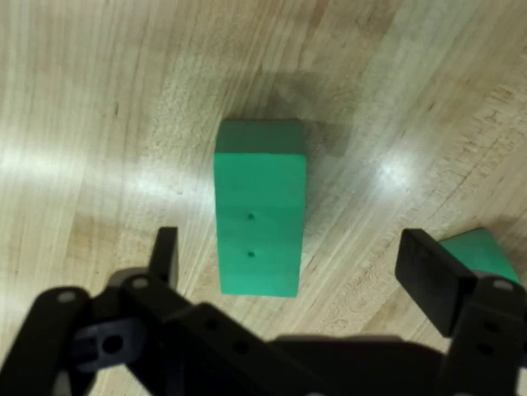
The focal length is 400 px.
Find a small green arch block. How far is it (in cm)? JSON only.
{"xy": [261, 231], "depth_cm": 17.7}
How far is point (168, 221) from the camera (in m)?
0.226
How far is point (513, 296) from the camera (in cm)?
11.0
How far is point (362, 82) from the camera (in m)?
0.178
